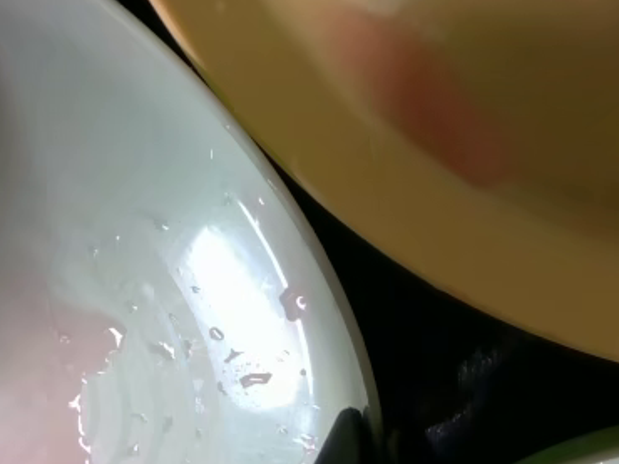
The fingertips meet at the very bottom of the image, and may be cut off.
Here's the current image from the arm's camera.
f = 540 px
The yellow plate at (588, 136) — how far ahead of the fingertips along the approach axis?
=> 0.6 inches
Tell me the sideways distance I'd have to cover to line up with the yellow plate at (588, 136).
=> 1.4 inches to the right
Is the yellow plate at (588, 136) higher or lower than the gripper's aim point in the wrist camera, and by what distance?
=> 2.0 inches up
